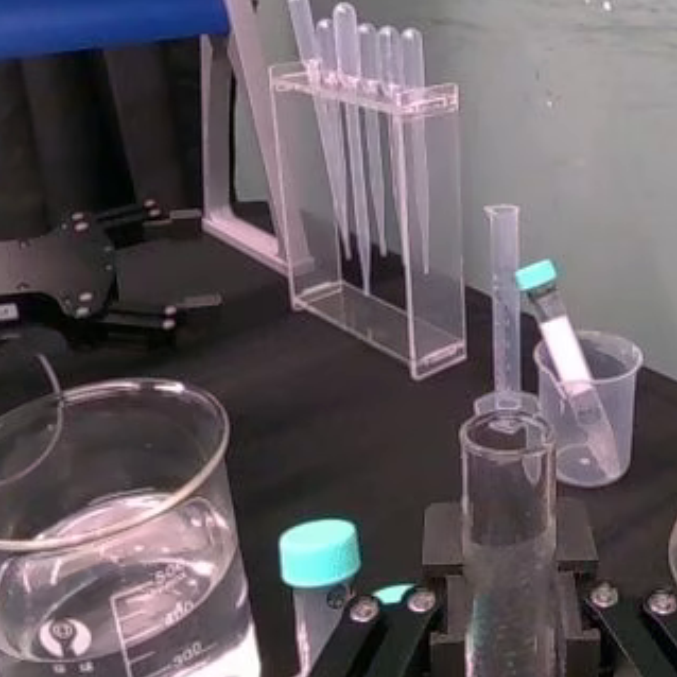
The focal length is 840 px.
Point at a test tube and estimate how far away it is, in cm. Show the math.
Pixel: (512, 465)
Endpoints: (462, 555), (556, 552)
Apparent size = √((556 − 462)² + (555 − 552)²) = 94 px
Real size ≈ 1.7 cm
Distance = focal length × real size / apparent size = 840 × 1.7 / 94 = 15.2 cm
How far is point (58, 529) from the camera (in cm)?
30.1
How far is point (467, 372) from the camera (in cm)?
56.5
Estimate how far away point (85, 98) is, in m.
1.083
